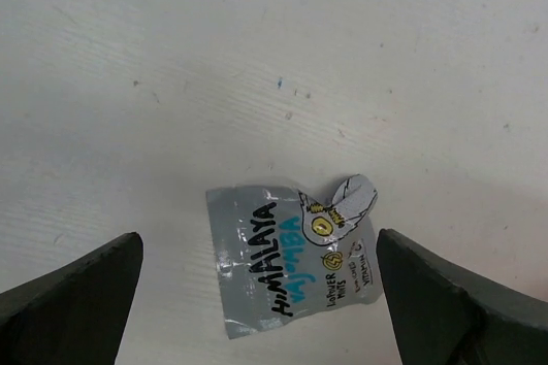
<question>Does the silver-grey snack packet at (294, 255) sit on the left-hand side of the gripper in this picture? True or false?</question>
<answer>False</answer>
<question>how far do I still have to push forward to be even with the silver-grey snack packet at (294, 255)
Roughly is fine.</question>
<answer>Approx. 4 centimeters</answer>
